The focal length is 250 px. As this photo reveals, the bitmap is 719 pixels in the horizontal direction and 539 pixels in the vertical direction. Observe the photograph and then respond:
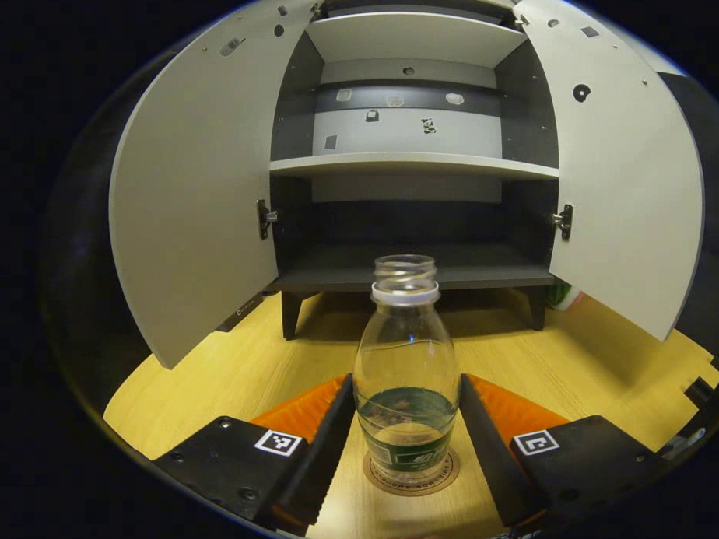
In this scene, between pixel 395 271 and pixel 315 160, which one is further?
pixel 315 160

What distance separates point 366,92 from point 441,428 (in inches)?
28.64

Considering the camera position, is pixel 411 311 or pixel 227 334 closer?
pixel 411 311

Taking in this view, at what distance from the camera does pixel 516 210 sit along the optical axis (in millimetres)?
440

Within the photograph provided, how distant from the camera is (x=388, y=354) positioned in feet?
0.348

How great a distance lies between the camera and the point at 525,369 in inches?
10.83

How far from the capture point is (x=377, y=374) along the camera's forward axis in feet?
0.350

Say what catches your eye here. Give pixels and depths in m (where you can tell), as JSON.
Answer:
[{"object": "bottle", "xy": [406, 378], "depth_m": 0.101}, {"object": "wooden counter", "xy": [595, 362], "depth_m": 0.235}, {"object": "cabinet", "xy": [412, 145], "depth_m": 0.533}, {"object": "coaster", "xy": [413, 489]}]

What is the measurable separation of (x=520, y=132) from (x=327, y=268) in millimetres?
535

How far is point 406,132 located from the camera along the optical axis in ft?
1.715

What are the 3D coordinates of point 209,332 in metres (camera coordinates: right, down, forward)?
(-0.155, 0.069, 0.212)

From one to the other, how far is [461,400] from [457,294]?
1.486 feet

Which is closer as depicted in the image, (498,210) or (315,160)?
(315,160)

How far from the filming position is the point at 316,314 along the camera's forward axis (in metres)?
0.504

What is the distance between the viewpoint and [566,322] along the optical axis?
1.175 feet

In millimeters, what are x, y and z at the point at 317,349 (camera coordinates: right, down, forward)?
(-75, 151, 396)

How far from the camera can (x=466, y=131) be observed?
501mm

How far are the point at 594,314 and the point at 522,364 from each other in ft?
0.932
